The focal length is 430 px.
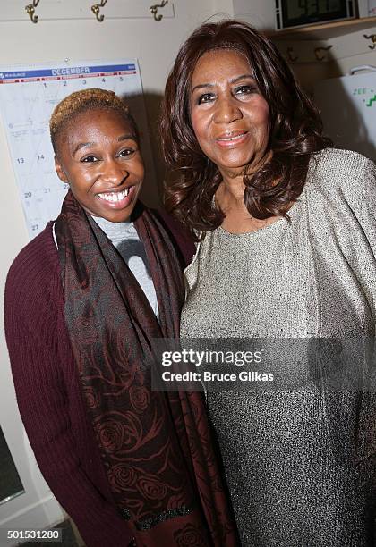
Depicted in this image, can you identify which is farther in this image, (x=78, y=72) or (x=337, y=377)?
(x=78, y=72)

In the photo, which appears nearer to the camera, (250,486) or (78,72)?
(250,486)

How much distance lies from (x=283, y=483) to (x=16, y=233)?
3.38 ft

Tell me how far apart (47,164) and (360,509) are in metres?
1.21

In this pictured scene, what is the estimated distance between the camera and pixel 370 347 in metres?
0.88

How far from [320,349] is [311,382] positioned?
70mm

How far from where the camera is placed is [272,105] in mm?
909

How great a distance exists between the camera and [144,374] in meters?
0.91

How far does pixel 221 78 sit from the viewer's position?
2.86ft

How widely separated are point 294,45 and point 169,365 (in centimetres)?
148

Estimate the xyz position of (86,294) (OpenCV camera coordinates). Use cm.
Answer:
(-21, 4, 89)

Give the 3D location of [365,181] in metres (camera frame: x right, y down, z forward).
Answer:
(0.34, -0.17, 0.82)

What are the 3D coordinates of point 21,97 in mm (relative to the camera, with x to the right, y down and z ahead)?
(-484, -513, 1256)

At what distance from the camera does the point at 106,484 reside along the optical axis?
0.97m

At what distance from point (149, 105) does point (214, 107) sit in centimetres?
67

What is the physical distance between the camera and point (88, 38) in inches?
52.8

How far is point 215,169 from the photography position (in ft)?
3.65

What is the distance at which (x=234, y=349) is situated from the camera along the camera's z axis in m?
0.91

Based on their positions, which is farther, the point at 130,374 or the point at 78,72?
the point at 78,72

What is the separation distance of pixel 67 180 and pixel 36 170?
1.68 feet

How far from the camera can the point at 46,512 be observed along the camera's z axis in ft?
5.12

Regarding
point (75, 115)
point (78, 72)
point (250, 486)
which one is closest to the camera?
point (75, 115)

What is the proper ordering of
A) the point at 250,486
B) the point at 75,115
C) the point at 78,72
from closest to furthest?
the point at 75,115, the point at 250,486, the point at 78,72
